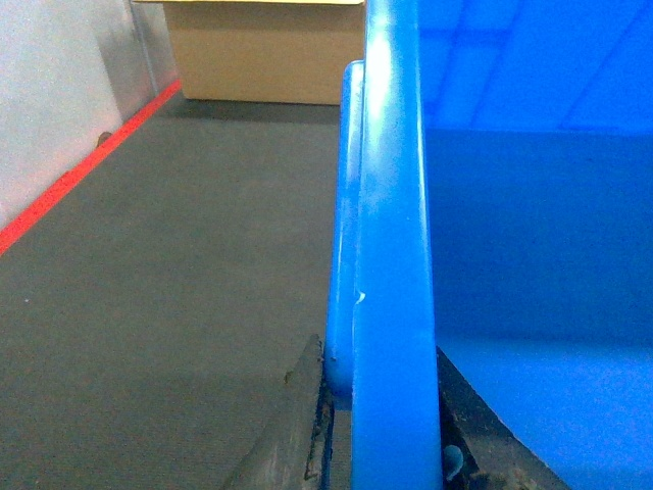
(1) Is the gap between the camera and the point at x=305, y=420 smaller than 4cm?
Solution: No
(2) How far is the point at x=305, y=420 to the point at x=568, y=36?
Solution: Roughly 25.0cm in a straight line.
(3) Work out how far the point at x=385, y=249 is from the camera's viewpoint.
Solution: Roughly 7.8cm from the viewpoint.
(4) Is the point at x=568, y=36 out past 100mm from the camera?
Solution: Yes
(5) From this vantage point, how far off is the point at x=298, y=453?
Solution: Approximately 6.7cm.
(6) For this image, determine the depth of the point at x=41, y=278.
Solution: Maybe 52.4cm.
